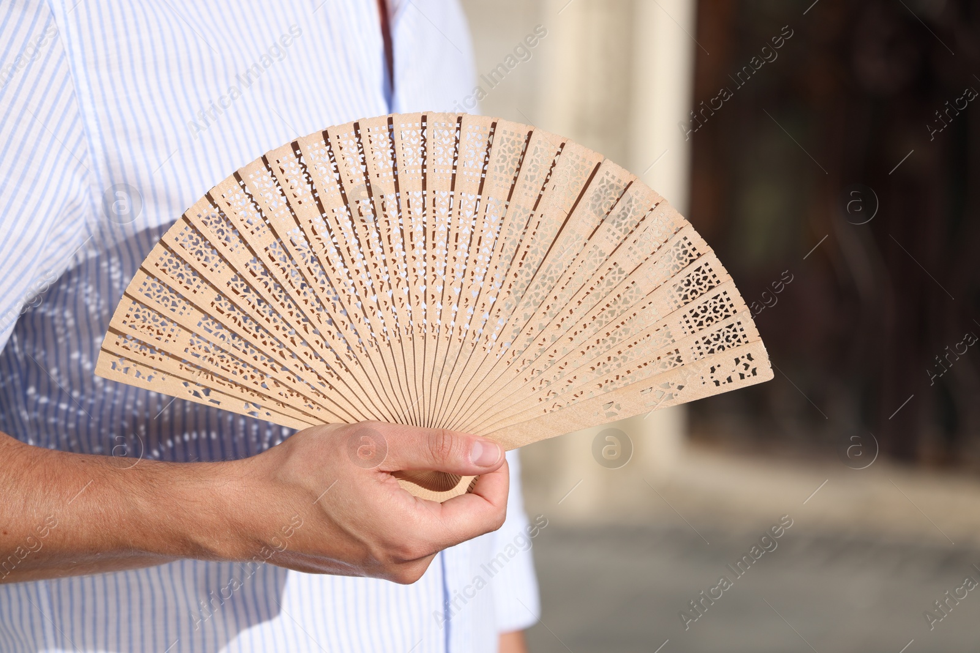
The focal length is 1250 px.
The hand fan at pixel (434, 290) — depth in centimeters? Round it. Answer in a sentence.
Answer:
The hand fan at pixel (434, 290) sits about 64 cm away.
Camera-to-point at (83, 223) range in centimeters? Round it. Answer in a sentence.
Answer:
The camera is 61 cm from the point at (83, 223).
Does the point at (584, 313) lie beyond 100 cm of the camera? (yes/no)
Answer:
no
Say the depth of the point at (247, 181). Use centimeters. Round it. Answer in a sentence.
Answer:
The depth is 62 cm.
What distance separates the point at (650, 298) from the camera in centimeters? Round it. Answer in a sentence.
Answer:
It's about 65 cm away.
